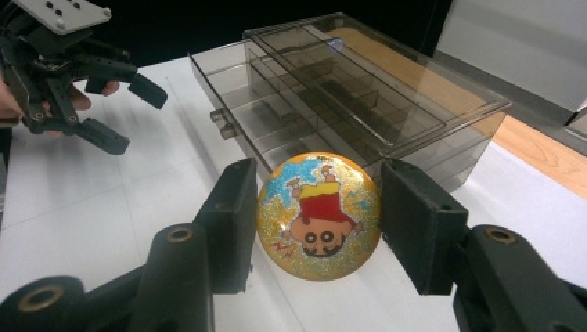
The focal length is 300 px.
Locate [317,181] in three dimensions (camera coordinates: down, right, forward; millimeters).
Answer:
(5, 7, 86)

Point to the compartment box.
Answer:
(360, 89)

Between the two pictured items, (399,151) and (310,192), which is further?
(399,151)

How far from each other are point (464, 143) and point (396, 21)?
3.765 ft

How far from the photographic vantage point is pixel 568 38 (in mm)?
1171

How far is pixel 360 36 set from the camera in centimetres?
33.6

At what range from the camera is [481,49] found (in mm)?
1436

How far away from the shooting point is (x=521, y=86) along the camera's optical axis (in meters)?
1.36

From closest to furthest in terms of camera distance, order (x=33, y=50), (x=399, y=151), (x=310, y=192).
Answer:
1. (x=310, y=192)
2. (x=399, y=151)
3. (x=33, y=50)

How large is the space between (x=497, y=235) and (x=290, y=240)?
1.94 inches

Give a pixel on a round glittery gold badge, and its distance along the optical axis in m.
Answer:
[319,215], 0.083 m

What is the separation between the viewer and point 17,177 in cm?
31.9

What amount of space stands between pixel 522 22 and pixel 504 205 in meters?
1.40

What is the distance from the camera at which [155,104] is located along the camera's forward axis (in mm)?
347

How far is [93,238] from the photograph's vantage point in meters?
0.27

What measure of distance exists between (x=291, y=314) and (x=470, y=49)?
1.68 meters

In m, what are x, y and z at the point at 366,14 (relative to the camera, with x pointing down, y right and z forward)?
(-0.641, 0.310, 1.270)

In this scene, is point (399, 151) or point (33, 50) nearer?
point (399, 151)

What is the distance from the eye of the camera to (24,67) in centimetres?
25.4
